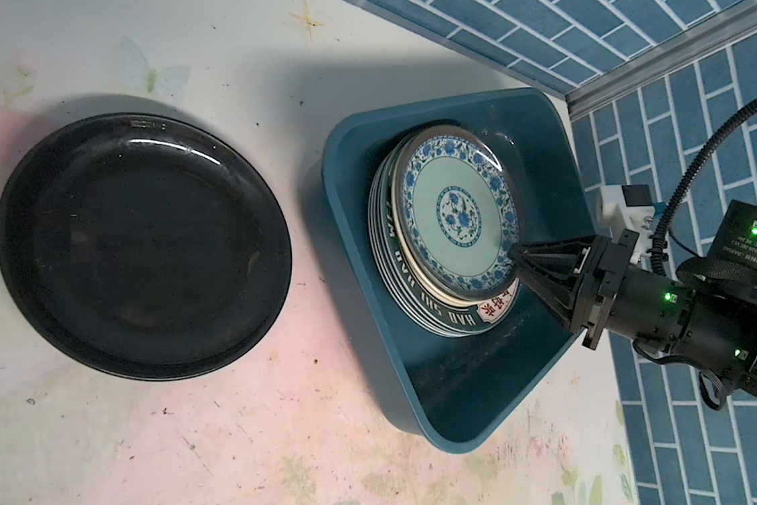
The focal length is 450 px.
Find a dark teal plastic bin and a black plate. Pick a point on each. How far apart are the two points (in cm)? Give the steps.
Dark teal plastic bin: pixel (450, 386), depth ~ 42.0 cm
Black plate: pixel (142, 227), depth ~ 27.0 cm
Offset across the image ~ 22.3 cm
Depth offset = 42.0 - 27.0 = 15.0 cm
Straight-line distance = sqrt(offset across the image**2 + depth offset**2) = sqrt(22.3**2 + 15.0**2) = 26.9 cm
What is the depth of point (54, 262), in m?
0.24
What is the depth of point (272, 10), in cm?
36.5
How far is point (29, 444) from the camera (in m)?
0.23
